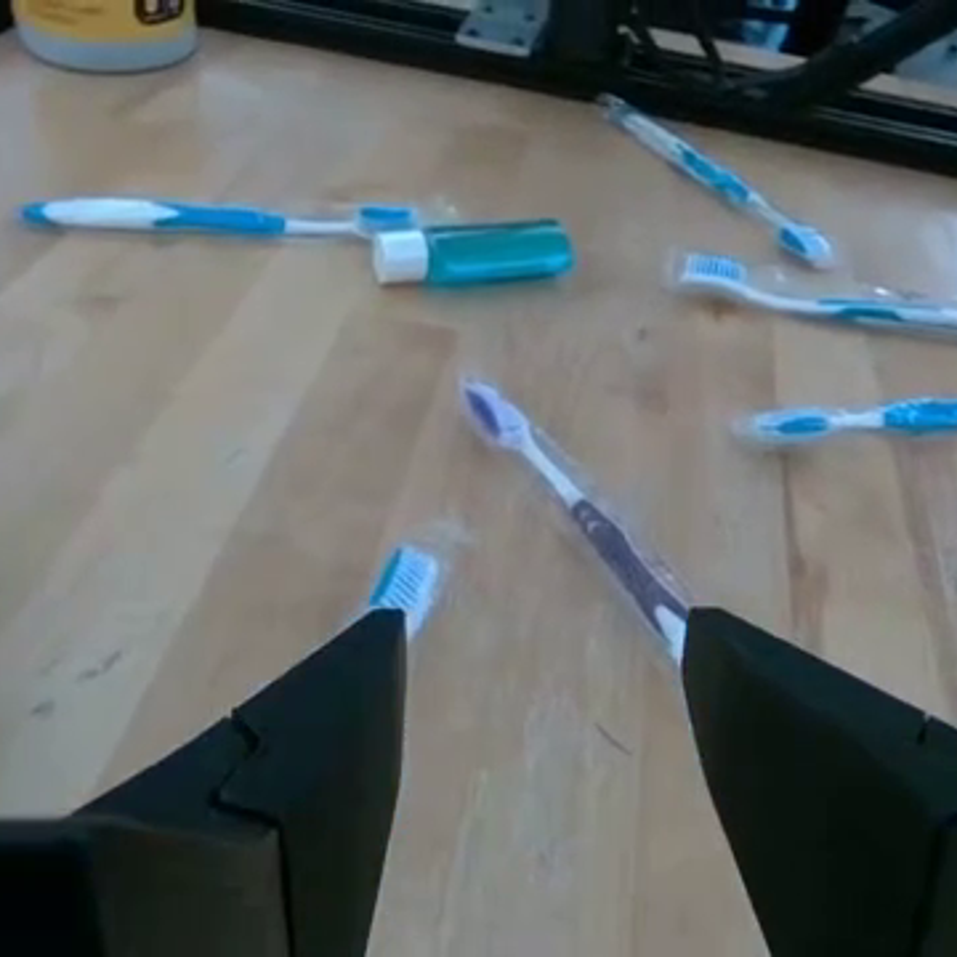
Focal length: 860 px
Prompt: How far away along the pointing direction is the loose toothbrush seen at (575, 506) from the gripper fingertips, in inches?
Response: 7 inches

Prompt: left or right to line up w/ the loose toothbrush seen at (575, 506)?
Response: right

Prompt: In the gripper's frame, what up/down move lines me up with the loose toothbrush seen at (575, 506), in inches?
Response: 2 inches down

